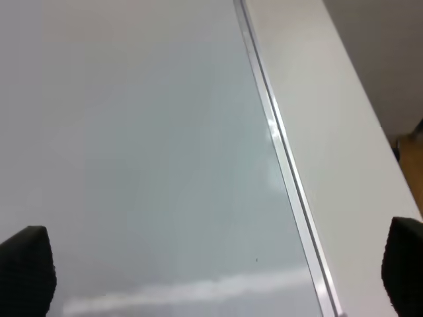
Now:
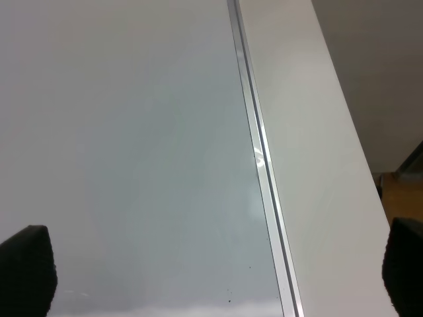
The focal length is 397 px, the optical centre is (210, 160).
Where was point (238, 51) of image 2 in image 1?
[244, 31]
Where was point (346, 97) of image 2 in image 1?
[355, 63]
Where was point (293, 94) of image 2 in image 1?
[302, 66]
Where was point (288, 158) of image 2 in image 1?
[302, 129]
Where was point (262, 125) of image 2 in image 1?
[273, 97]
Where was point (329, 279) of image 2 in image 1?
[353, 242]
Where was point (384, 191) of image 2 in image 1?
[402, 152]
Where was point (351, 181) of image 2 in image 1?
[367, 146]
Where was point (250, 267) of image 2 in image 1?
[275, 238]
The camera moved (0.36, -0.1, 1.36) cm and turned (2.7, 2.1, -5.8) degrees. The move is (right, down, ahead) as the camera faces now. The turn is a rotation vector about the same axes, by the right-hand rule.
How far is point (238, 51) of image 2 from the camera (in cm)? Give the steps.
Same point in image 1: (244, 31)
Lens distortion: small
With the camera's turn undone = (244, 31) rotated by (-2.7, -2.1, 5.8) degrees = (241, 55)
Disparity in y = 55 - 51 = 4 px, too small to triangulate
Depth ≈ 53.6 cm
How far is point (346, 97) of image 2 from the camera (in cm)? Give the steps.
Same point in image 1: (355, 63)
Lens distortion: small
With the camera's turn undone = (355, 63) rotated by (-2.7, -2.1, 5.8) degrees = (345, 98)
Disparity in x = 345 - 346 = -1 px, too small to triangulate
Depth ≈ 89.2 cm
